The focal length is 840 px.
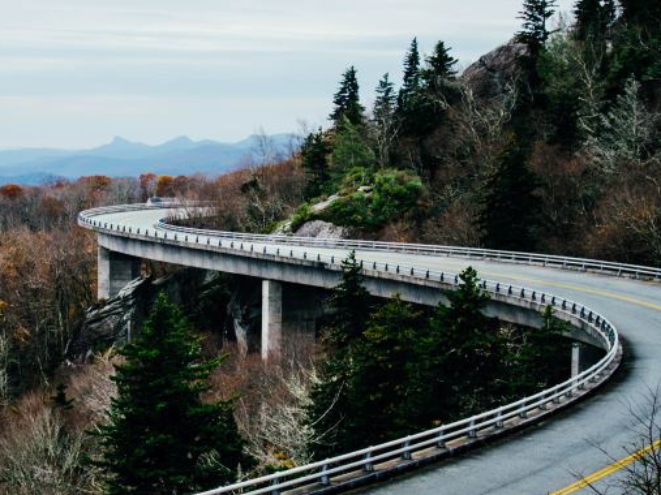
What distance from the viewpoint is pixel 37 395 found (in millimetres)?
60614

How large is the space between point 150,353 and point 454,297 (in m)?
10.7

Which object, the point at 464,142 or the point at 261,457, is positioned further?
the point at 464,142

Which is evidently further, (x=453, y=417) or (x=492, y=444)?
(x=453, y=417)

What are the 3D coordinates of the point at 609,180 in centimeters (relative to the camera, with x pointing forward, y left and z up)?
(5944, -1918, 467)

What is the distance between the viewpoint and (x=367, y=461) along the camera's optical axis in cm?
1946

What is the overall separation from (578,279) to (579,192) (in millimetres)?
14065

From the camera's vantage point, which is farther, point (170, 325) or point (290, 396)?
point (290, 396)

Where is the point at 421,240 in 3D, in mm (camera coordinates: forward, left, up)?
(68904, -7340, 603)

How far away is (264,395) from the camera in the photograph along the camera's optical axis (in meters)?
45.4

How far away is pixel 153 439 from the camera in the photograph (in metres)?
23.1

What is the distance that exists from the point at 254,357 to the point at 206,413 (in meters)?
37.1

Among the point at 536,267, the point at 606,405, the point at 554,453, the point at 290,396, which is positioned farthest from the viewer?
the point at 536,267

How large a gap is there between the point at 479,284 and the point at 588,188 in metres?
22.1

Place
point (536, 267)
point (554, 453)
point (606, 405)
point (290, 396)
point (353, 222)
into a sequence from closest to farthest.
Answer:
1. point (554, 453)
2. point (606, 405)
3. point (290, 396)
4. point (536, 267)
5. point (353, 222)

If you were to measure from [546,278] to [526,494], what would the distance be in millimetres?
31669

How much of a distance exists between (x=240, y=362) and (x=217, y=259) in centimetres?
900

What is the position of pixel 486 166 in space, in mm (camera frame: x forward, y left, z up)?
(68040, -12437, 6525)

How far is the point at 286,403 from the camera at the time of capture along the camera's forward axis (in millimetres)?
41439

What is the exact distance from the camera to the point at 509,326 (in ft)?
156

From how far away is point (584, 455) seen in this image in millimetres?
21426

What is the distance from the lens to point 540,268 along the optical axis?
53229mm

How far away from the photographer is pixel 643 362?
3088 cm
